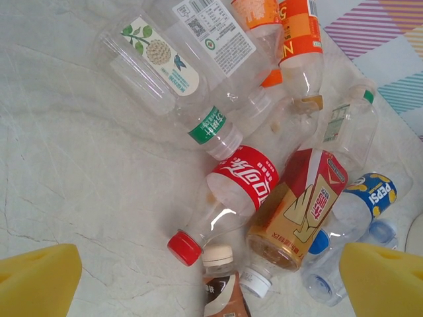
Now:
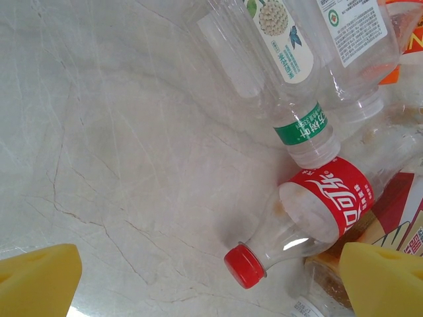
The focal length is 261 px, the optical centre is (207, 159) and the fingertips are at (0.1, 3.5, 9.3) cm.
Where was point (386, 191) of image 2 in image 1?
[290, 165]
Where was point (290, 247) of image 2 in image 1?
[219, 223]
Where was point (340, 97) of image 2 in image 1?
[231, 99]
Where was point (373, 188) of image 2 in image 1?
[274, 163]
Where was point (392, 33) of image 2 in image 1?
[260, 48]
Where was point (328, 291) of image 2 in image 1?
[263, 255]
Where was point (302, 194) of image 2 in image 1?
[219, 180]
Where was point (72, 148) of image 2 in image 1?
[17, 180]
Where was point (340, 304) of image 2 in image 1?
[273, 263]
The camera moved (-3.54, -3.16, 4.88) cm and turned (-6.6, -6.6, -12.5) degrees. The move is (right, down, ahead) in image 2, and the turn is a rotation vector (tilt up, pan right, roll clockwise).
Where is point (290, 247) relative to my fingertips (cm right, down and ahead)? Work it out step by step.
In image 1: (219, 223)
Lens distortion: small
Corrected for the turn = (219, 223) rotated by (6.6, 6.6, 12.5) degrees = (238, 197)
Shift in x = 238 − 290 = -52 px
Pixels from centre = 238 − 207 = 31 px
Depth = (focal length × move right − pixels from centre × move ahead) / shift = (261 × (-3.54) − 31 × 4.88) / (-52) = (-923.94 − 151.28) / (-52) = -1075.22 / (-52) = 20.7 cm
Right of the camera = (x − centre x) × depth / focal length = (290 − 207) × 20.7 / 261 = 6.6 cm
Down from the camera = (y − centre y) × depth / focal length = (247 − 159) × 20.7 / 261 = 7.0 cm
From the fingertips = (right, down, depth) − fingertips = (6.6, 7.0, 20.7) − (0.1, 3.5, 9.3) = (6.5, 3.5, 11.4) cm
Would closing now pinch that exact spot? no
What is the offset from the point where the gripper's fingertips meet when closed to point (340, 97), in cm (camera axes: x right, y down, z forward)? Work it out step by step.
In image 1: (231, 99)
Lens distortion: small
Corrected for the turn = (231, 99) rotated by (6.6, 6.6, 12.5) degrees = (279, 75)
Shift in x = 279 − 340 = -61 px
Pixels from centre = 279 − 207 = 72 px
Depth = (focal length × move right − pixels from centre × move ahead) / shift = (261 × (-3.54) − 72 × 4.88) / (-61) = (-923.94 − 351.36) / (-61) = -1275.3 / (-61) = 20.9 cm
Right of the camera = (x − centre x) × depth / focal length = (340 − 207) × 20.9 / 261 = 10.7 cm
Down from the camera = (y − centre y) × depth / focal length = (97 − 159) × 20.9 / 261 = -5.0 cm
From the fingertips = (right, down, depth) − fingertips = (10.7, -5.0, 20.9) − (0.1, 3.5, 9.3) = (10.6, -8.5, 11.6) cm
Would closing now pinch that exact spot? no
